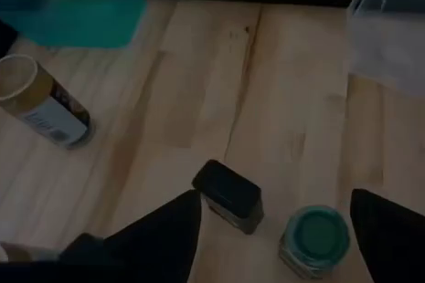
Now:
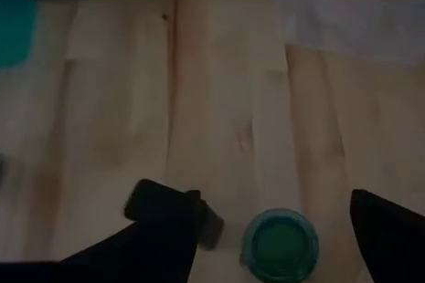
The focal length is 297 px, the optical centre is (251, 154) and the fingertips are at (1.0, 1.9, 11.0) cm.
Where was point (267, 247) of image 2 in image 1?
[308, 233]
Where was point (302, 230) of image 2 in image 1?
[338, 225]
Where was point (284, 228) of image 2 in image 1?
[324, 220]
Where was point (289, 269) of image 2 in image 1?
[322, 253]
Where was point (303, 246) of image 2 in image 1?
[336, 238]
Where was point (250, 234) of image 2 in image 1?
[296, 220]
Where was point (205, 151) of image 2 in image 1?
[260, 149]
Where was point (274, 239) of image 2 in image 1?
[315, 227]
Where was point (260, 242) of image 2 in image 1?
[304, 227]
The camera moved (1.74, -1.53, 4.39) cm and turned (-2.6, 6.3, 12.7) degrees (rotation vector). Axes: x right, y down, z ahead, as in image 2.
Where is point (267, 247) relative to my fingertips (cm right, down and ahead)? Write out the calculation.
Match in image 1: (308, 233)
Lens distortion: small
With the camera's turn undone = (308, 233) rotated by (2.6, -6.3, -12.7) degrees = (289, 207)
Shift in y = 207 − 247 = -40 px
Pixels from centre = 207 − 154 = 53 px
Depth = (focal length × move down − pixels from centre × move ahead) ÷ shift = (297 × (-1.53) − 53 × 4.39) ÷ (-40) = (-454.41 − 232.67) ÷ (-40) = -687.08 ÷ (-40) = 17.2 cm
Right of the camera = (x − centre x) × depth ÷ focal length = (267 − 251) × 17.2 ÷ 297 = 0.9 cm
Down from the camera = (y − centre y) × depth ÷ focal length = (247 − 154) × 17.2 ÷ 297 = 5.4 cm
Offset = (right, down, depth) − fingertips = (0.9, 5.4, 17.2) − (1.0, 1.9, 11.0) = (-0.1, 3.5, 6.2) cm
If I closed now, would that point be between the fingertips? no
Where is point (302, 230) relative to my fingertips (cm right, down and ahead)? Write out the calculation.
Match in image 1: (338, 225)
Lens distortion: small
With the camera's turn undone = (338, 225) rotated by (2.6, -6.3, -12.7) degrees = (315, 193)
Shift in y = 193 − 230 = -37 px
Pixels from centre = 193 − 154 = 39 px
Depth = (focal length × move down − pixels from centre × move ahead) ÷ shift = (297 × (-1.53) − 39 × 4.39) ÷ (-37) = (-454.41 − 171.21) ÷ (-37) = -625.62 ÷ (-37) = 16.9 cm
Right of the camera = (x − centre x) × depth ÷ focal length = (302 − 251) × 16.9 ÷ 297 = 2.9 cm
Down from the camera = (y − centre y) × depth ÷ focal length = (230 − 154) × 16.9 ÷ 297 = 4.3 cm
Offset = (right, down, depth) − fingertips = (2.9, 4.3, 16.9) − (1.0, 1.9, 11.0) = (1.9, 2.4, 5.9) cm
If I closed now, would that point be between the fingertips? no
